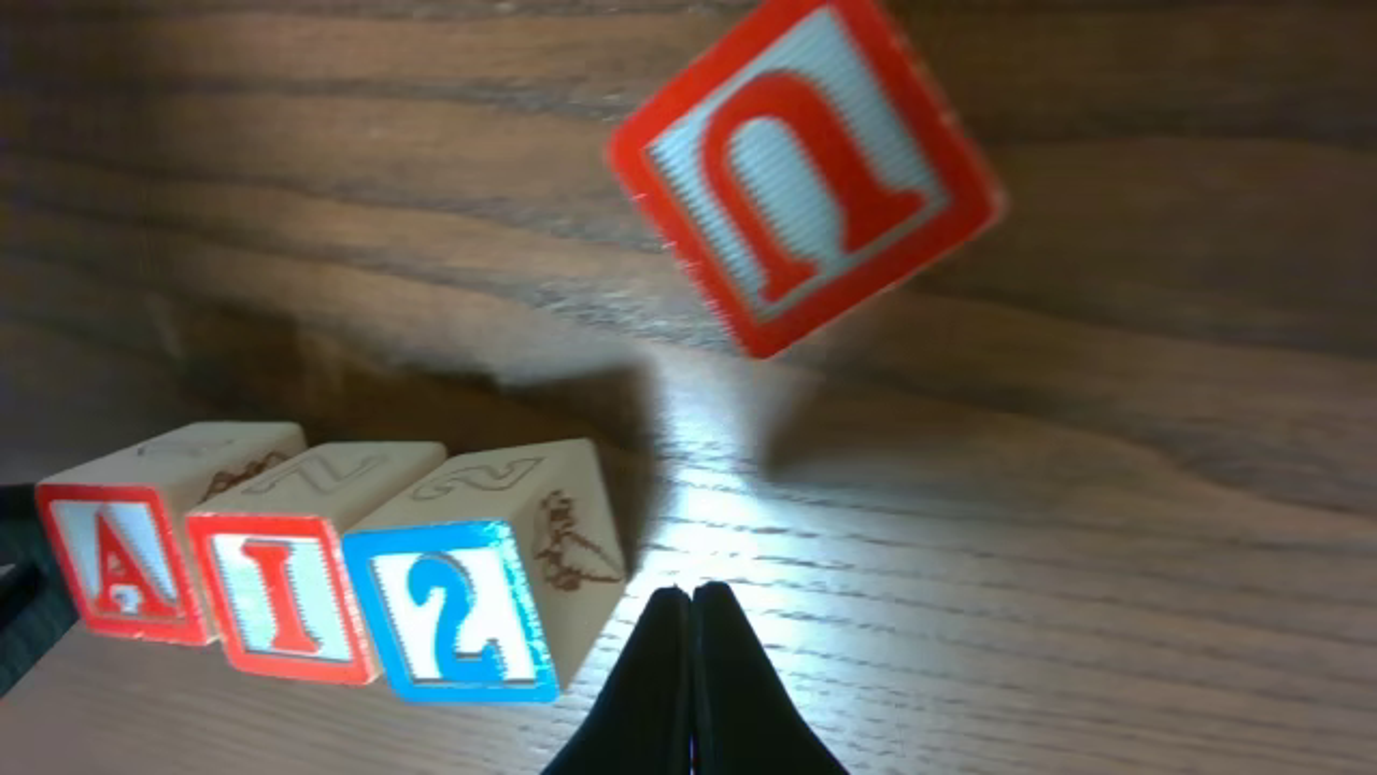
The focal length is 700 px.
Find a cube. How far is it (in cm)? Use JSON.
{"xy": [265, 528], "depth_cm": 10.5}
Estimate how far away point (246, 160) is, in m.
0.123
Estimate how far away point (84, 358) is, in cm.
14.9
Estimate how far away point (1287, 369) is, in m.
0.090
